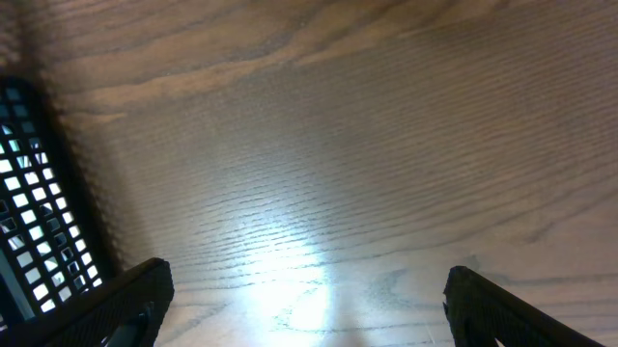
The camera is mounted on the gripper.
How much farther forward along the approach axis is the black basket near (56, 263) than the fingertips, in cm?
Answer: 10.1cm
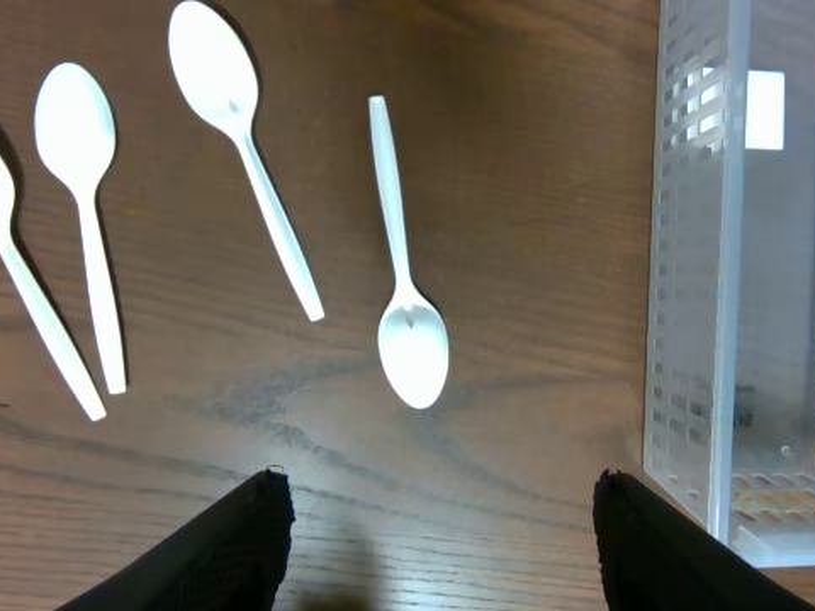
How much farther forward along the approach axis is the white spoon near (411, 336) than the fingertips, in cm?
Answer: 19.2cm
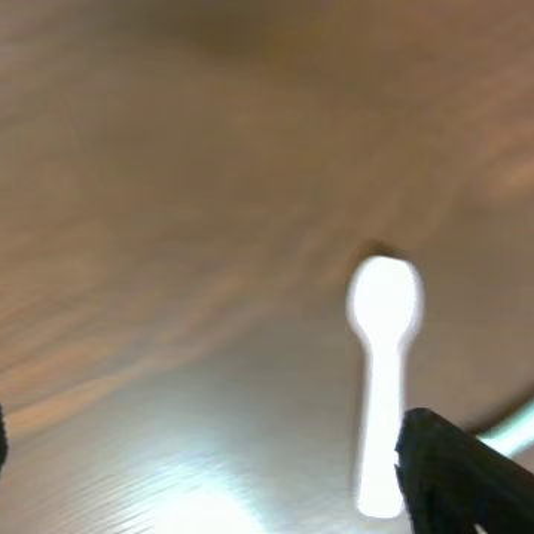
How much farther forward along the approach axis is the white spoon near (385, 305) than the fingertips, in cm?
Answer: 18.5cm
